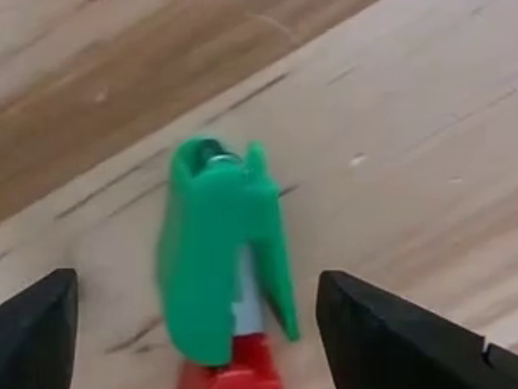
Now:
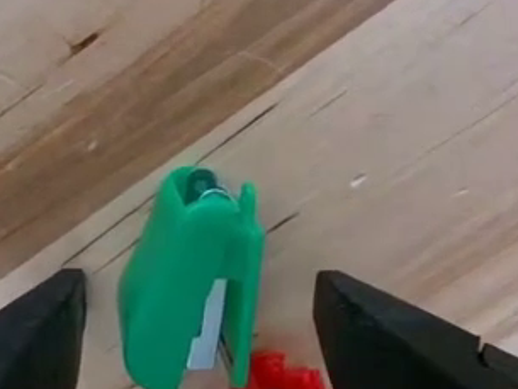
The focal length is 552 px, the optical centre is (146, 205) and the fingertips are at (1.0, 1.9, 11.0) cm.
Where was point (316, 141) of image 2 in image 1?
[323, 114]
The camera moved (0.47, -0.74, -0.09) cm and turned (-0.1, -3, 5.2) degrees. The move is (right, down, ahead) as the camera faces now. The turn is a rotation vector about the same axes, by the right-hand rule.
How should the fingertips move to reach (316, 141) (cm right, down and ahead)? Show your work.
Same point in image 1: (323, 114)
Lens distortion: small
Corrected for the turn = (323, 114) rotated by (0.1, 3, -5.2) degrees = (346, 94)
Parallax in y = 94 - 141 = -47 px
Pixels from centre = 94 - 205 = -111 px
Depth = (focal length × move down - pixels from centre × move ahead) / parallax = (552 × (-0.74) - (-111) × (-0.09)) / (-47) = (-408.48 - 9.99) / (-47) = -418.47 / (-47) = 8.9 cm
Right of the camera = (x - centre x) × depth / focal length = (316 - 146) × 8.9 / 552 = 2.7 cm
Down from the camera = (y - centre y) × depth / focal length = (141 - 205) × 8.9 / 552 = -1.0 cm
Offset = (right, down, depth) - fingertips = (2.7, -1.0, 8.9) - (1.0, 1.9, 11.0) = (1.7, -2.9, -2.1) cm
Between the fingers? no
